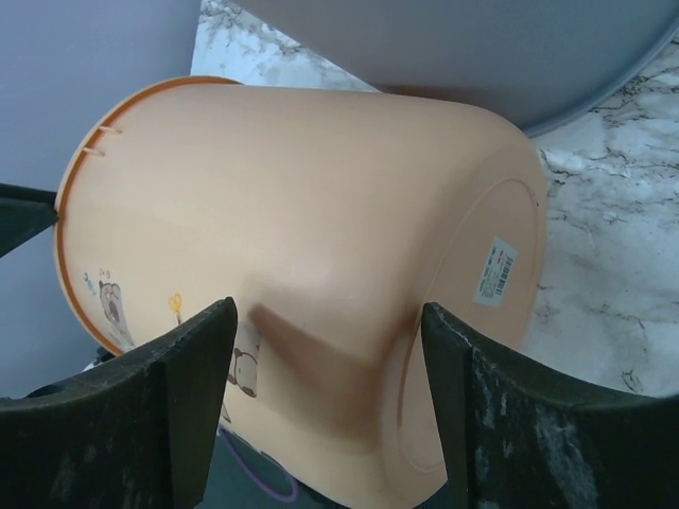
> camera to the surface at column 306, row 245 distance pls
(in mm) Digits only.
143
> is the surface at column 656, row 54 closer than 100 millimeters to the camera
no
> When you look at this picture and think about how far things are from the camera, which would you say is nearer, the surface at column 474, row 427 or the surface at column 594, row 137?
surface at column 474, row 427
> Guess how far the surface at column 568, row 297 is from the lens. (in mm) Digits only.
276
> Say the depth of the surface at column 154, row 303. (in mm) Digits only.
188
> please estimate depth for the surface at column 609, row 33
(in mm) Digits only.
213
